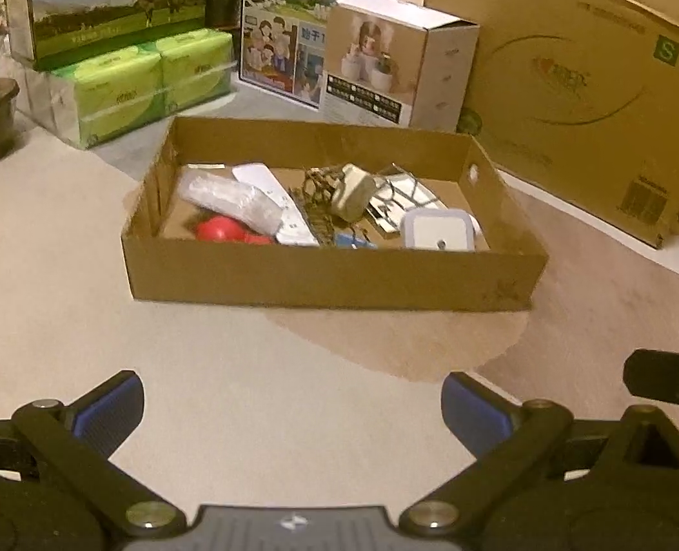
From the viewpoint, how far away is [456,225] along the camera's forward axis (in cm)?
40.1

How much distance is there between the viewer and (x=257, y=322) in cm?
35.8

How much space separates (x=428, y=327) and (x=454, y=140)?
0.793ft

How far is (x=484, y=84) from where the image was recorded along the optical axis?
1.818 ft

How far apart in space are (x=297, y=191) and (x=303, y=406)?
9.62 inches

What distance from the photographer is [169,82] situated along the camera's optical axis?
22.11 inches

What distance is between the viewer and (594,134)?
1.649 ft

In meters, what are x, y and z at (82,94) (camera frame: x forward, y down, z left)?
(0.463, -0.206, 0.288)

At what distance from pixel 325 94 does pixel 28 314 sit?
0.411 meters

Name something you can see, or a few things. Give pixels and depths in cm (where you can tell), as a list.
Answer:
- white remote (271, 190)
- white product box (400, 58): 46.3 cm
- big cardboard carton (583, 64): 46.5 cm
- red toy (222, 230)
- white plug (354, 183): 43.6 cm
- shallow cardboard box (332, 280): 35.4 cm

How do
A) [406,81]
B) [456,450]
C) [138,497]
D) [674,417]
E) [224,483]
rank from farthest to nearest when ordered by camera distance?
[406,81] → [674,417] → [456,450] → [224,483] → [138,497]

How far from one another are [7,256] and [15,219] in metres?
0.061

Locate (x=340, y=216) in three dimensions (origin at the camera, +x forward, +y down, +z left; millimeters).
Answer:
(447, -55, -1)

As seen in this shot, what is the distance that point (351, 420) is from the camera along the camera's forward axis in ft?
1.009

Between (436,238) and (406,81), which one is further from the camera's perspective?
(406,81)

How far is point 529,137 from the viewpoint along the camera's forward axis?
55.8cm

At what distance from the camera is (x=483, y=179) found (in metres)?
0.486

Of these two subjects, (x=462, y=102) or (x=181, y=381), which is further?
(x=462, y=102)
